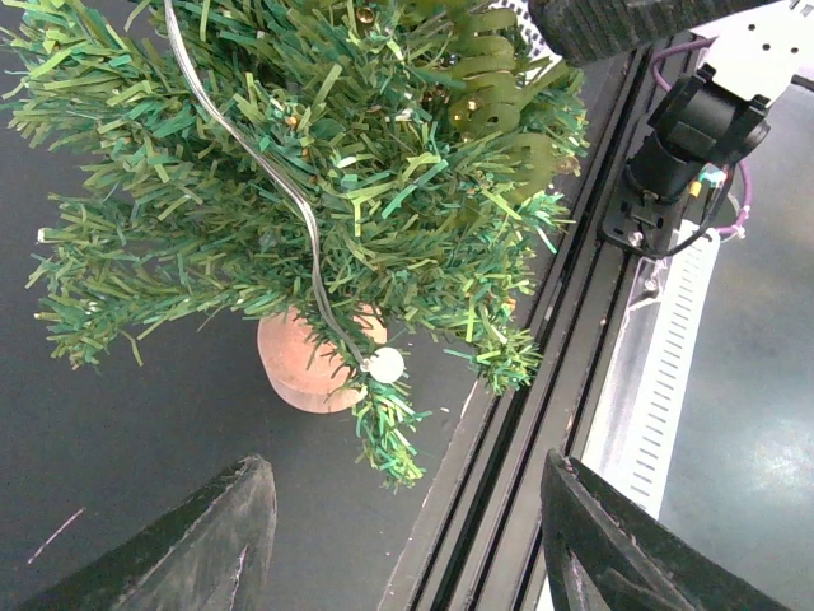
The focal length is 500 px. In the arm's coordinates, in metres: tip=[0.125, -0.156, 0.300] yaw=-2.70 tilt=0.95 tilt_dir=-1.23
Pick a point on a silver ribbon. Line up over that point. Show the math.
Silver ribbon: pixel (176, 41)
Going straight down, the gripper lands at: (356, 550)
Error right in the image ≈ -0.062 m
Error up in the image ≈ 0.099 m
Image right, in the arm's axes = (cos(yaw), sin(yaw)) = (cos(-2.70), sin(-2.70)) = (-0.904, -0.427)
Image up, in the arm's axes = (-sin(yaw), cos(yaw)) = (0.427, -0.904)
Move = error right × image right + error up × image up = -0.062 × (-0.904, -0.427) + 0.099 × (0.427, -0.904) = (0.098, -0.063) m
Target = tip + move = (0.125, -0.156) + (0.098, -0.063) = (0.223, -0.219) m
Length of the move = √(0.098² + (-0.063)²) = 0.117 m
Lined up already (within 0.02 m)? 0.117 ≥ 0.02, so no
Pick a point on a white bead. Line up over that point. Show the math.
White bead: pixel (386, 362)
Going straight down, the gripper lands at: (356, 550)
Error right in the image ≈ 0.002 m
Error up in the image ≈ 0.065 m
Image right, in the arm's axes = (cos(yaw), sin(yaw)) = (cos(-2.70), sin(-2.70)) = (-0.904, -0.427)
Image up, in the arm's axes = (-sin(yaw), cos(yaw)) = (0.427, -0.904)
Move = error right × image right + error up × image up = 0.002 × (-0.904, -0.427) + 0.065 × (0.427, -0.904) = (0.026, -0.060) m
Target = tip + move = (0.125, -0.156) + (0.026, -0.060) = (0.151, -0.216) m
Length of the move = √(0.026² + (-0.060)²) = 0.065 m
Lined up already (within 0.02 m)? 0.065 ≥ 0.02, so no
